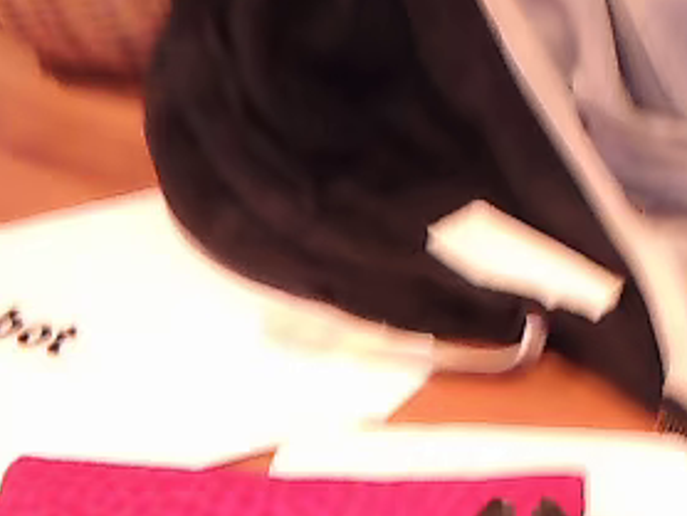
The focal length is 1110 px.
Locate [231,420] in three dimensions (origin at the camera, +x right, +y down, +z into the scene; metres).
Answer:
(-0.044, 0.065, 0.451)

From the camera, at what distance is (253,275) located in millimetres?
523

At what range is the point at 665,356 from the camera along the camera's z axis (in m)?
0.426

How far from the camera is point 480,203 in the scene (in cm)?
53.5

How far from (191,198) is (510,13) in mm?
178

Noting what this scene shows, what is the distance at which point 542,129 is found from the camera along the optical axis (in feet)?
1.635

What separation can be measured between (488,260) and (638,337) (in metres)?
0.086

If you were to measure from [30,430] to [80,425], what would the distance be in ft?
0.064

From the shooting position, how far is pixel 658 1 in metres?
0.454

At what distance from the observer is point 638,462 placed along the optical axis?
39.5 centimetres

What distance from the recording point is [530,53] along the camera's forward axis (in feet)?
1.629

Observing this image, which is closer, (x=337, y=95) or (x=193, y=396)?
(x=193, y=396)

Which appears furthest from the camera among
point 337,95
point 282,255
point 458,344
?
point 337,95

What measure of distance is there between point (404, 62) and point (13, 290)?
21.3cm

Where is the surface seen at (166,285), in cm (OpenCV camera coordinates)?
(-8.1, 1.3, 53.6)

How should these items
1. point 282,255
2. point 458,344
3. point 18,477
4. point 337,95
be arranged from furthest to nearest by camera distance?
point 337,95 → point 282,255 → point 458,344 → point 18,477

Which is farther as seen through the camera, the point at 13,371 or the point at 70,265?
the point at 70,265

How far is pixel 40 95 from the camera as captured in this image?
2.364ft

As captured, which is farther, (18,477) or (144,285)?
(144,285)

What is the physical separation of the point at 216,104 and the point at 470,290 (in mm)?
176

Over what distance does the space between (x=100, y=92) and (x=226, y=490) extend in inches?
15.96

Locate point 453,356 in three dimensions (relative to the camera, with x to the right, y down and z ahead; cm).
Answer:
(4.5, 4.0, 45.4)

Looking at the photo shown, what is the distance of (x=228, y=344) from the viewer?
1.613ft
